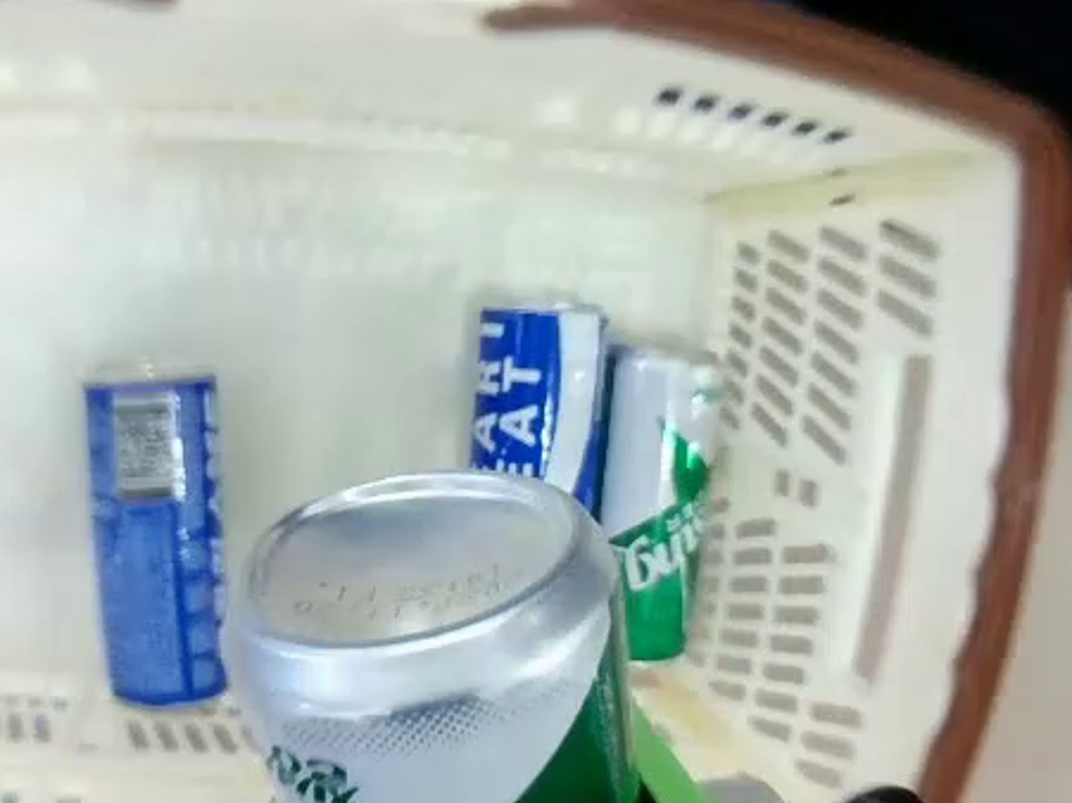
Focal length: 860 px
Q: After mirroring the image left-to-right, which would appear higher, the green can at (455, 782) or the green-and-silver can at (669, 500)?
A: the green-and-silver can
Q: If the image were spun a whole turn in its own plane, would the blue-and-white can at (538, 402) lie to the right or left of the blue can at (158, 528)?
A: right
Q: In Hebrew reading order, which of the green-and-silver can at (669, 500) or the green can at (455, 782) would be read first?
A: the green-and-silver can
Q: If the photo were cut along a vertical line running between the green-and-silver can at (669, 500) and the green can at (455, 782), which piece would hold the green-and-silver can at (669, 500), the left or right one?
A: right
